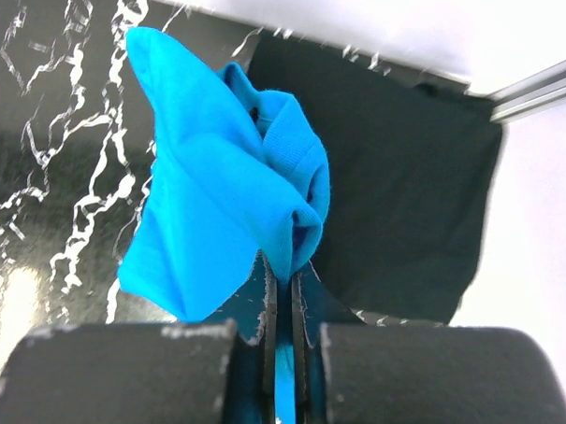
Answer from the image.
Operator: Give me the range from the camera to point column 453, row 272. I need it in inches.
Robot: 13.7 in
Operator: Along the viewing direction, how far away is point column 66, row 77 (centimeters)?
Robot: 33.2 cm
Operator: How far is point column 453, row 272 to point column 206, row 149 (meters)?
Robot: 0.283 m
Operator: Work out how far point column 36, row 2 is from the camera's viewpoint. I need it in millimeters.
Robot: 329 mm
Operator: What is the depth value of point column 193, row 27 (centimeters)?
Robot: 35.8 cm
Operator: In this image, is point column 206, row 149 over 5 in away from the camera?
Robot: yes
